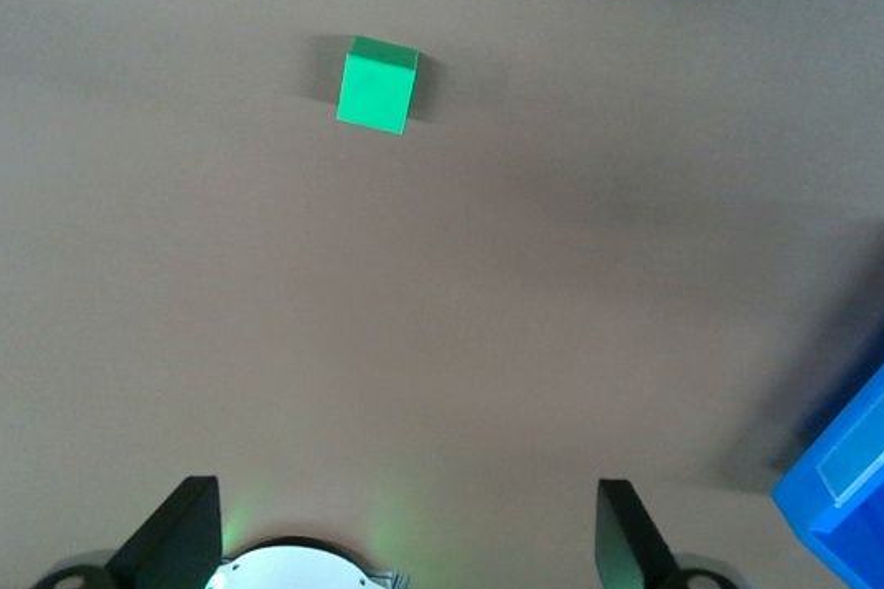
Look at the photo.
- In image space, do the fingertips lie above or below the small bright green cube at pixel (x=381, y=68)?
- Below.
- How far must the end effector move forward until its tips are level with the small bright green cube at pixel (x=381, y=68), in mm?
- 165 millimeters.
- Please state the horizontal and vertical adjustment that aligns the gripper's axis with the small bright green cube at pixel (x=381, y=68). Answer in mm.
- Left 23 millimeters, up 151 millimeters.
